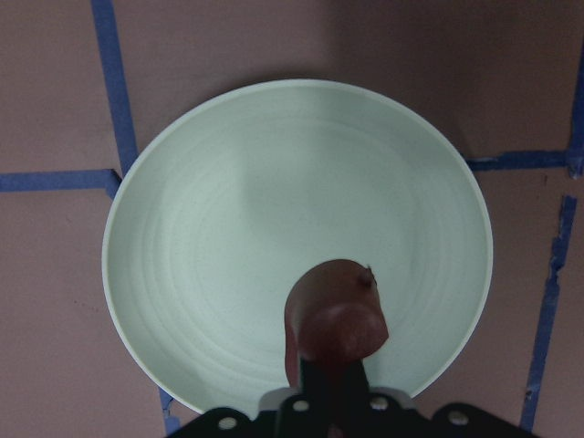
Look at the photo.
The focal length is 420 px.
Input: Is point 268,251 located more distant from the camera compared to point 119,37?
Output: Yes
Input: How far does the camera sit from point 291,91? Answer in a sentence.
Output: The distance between the lens and point 291,91 is 19 centimetres.
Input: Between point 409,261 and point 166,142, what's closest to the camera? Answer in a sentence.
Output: Between point 166,142 and point 409,261, the nearer to the camera turns out to be point 166,142.
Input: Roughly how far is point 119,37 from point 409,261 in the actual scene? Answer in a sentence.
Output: The direct distance between point 119,37 and point 409,261 works out to 19 centimetres.
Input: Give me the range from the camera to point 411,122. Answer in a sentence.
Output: Measured from the camera, point 411,122 is 19 centimetres away.
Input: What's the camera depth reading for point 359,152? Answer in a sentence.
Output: From where the picture was taken, point 359,152 is about 22 centimetres away.
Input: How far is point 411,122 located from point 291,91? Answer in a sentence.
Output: Point 411,122 and point 291,91 are 6 centimetres apart.
